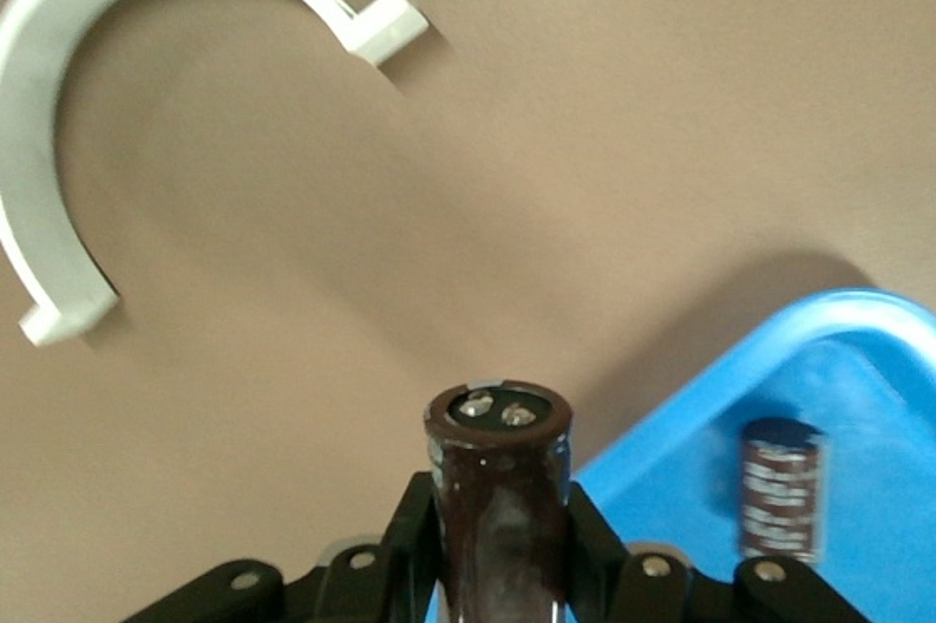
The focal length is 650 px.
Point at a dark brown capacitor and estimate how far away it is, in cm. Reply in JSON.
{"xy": [496, 533], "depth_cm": 12.4}
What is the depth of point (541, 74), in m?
0.226
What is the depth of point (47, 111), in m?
0.249
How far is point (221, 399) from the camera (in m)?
0.272
